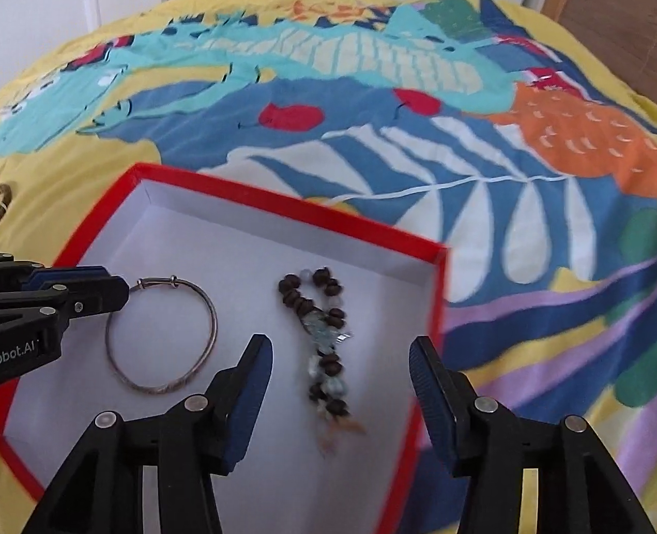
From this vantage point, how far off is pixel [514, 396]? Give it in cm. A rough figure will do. Looks like 13 cm.
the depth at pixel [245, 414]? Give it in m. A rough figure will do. Its depth is about 0.08 m.
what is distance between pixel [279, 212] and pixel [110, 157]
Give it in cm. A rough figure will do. My estimate is 20 cm.
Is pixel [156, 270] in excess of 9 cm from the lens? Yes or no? Yes.
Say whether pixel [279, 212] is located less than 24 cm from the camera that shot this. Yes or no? Yes.
